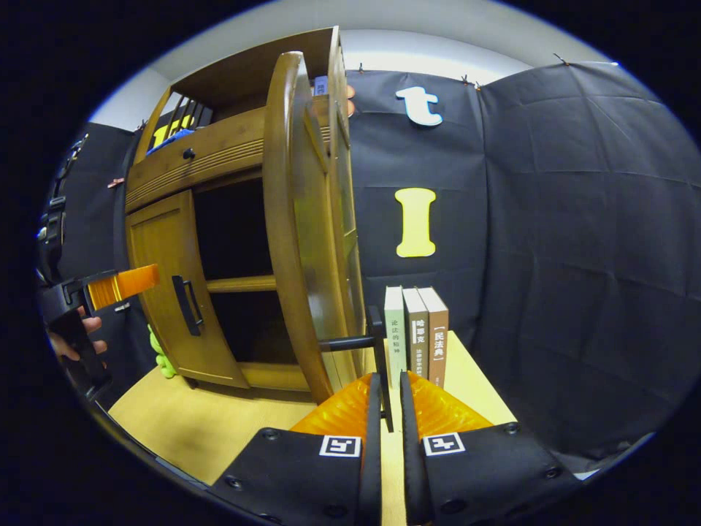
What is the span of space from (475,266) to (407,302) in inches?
26.52

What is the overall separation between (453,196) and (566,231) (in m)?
0.52

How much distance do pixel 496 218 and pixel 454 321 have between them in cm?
62.5

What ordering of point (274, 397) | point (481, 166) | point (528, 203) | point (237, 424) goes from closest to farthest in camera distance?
point (237, 424) → point (274, 397) → point (528, 203) → point (481, 166)

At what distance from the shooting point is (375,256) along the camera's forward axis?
3.223 ft

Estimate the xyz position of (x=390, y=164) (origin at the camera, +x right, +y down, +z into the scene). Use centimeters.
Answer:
(15.4, -46.7, 88.9)

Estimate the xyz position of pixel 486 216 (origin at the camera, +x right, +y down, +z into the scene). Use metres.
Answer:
(0.638, -0.258, 0.954)

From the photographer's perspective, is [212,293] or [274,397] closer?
[212,293]

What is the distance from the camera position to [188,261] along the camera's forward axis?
39.6 cm

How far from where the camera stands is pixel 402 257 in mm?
987

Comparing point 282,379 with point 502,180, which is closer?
point 282,379

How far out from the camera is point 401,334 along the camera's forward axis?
51.0 cm

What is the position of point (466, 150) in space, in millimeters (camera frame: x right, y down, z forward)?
(523, -612, 881)

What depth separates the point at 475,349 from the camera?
1.10m

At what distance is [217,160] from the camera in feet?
1.15

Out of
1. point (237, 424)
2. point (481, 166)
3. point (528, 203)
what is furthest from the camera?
point (481, 166)

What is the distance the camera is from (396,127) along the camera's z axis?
851 mm

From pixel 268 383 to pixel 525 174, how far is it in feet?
3.87

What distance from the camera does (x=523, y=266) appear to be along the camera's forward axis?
2.542 feet

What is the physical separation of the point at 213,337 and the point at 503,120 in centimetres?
139.9

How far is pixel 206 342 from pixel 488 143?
1.38 meters

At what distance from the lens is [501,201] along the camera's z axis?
85.3 centimetres
